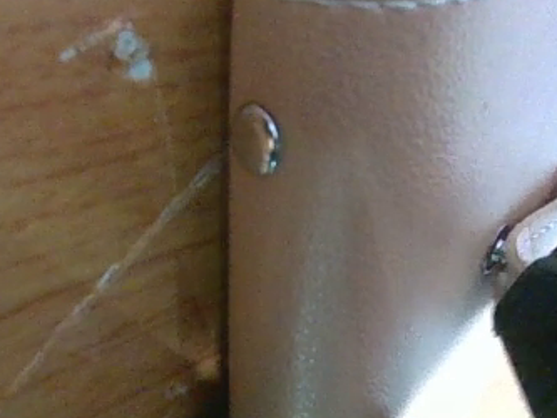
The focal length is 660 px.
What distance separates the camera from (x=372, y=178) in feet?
0.209

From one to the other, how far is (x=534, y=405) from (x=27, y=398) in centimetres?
7.1

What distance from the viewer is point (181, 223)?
0.241 feet

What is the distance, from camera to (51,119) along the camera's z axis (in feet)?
0.183

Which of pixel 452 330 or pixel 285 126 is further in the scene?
pixel 452 330

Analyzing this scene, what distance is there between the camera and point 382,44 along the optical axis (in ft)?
0.184

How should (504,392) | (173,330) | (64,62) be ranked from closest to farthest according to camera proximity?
1. (64,62)
2. (173,330)
3. (504,392)

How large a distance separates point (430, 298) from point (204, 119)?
0.117 ft

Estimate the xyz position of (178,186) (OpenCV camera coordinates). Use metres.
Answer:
(-0.011, -0.002, 0.070)

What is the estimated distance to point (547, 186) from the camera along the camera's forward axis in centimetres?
11.1

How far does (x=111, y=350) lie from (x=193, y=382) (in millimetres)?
18

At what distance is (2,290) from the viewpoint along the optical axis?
5.9 centimetres

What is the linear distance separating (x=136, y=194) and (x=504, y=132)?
43mm

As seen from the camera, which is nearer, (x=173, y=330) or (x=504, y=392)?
(x=173, y=330)

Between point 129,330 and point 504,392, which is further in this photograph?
point 504,392

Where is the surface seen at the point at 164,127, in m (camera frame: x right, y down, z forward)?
(-0.011, -0.008, 0.066)

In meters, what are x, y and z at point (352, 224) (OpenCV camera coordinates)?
(0.007, 0.002, 0.066)

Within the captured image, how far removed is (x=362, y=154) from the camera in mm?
62

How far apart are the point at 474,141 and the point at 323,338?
27 mm

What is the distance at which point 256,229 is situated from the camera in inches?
2.72

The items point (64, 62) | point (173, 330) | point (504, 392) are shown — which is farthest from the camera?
point (504, 392)

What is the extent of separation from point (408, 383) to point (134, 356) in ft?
0.121

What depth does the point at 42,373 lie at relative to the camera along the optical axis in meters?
0.067
